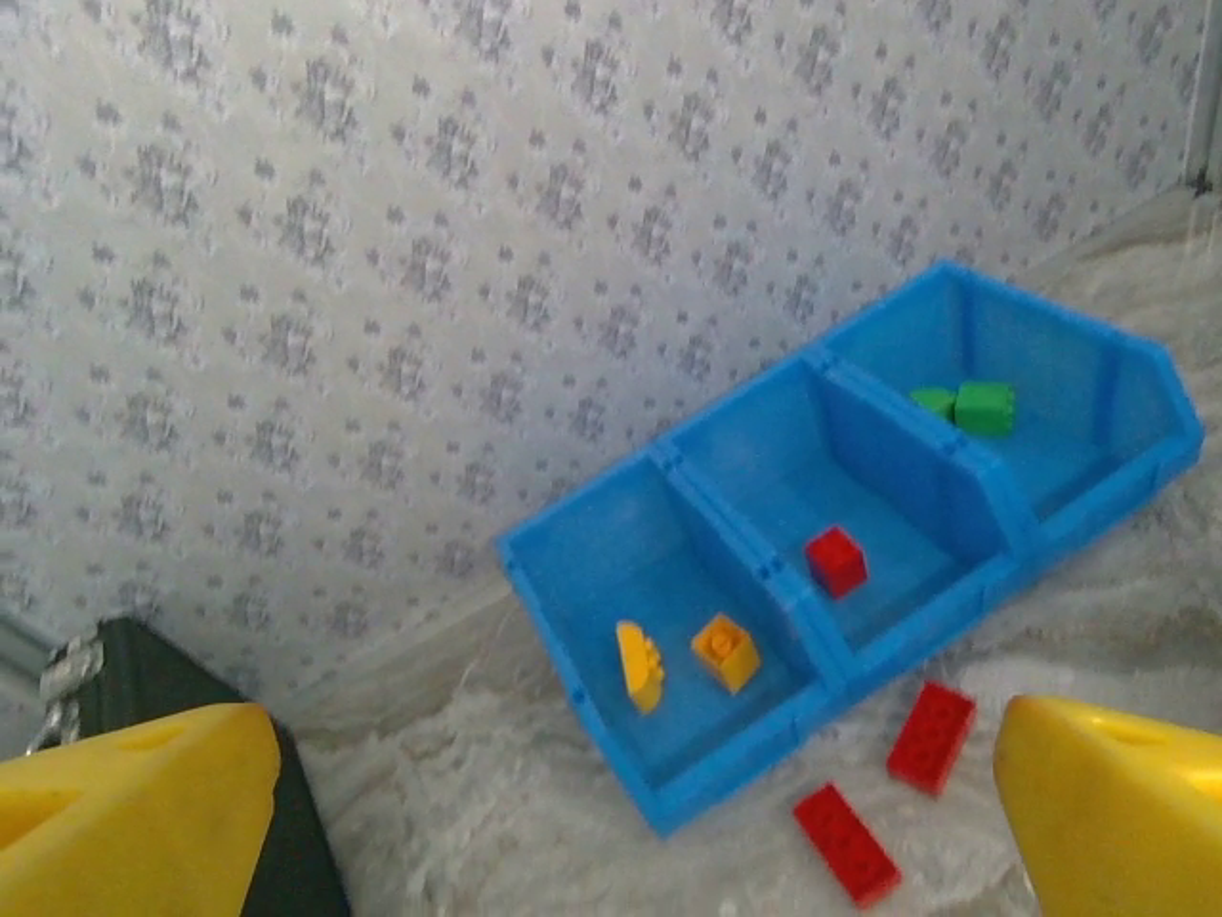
Q: If the right half of the photo were blacked out, could you still see the red brick at pixel x=833, y=556?
A: No
Q: Is a rightward sweep from the image centre the one that risks meeting the black case at pixel x=136, y=669?
A: No
Q: When the black case at pixel x=136, y=669 is dragged toward the photo's centre, which side of it leads, left or right?
A: Right
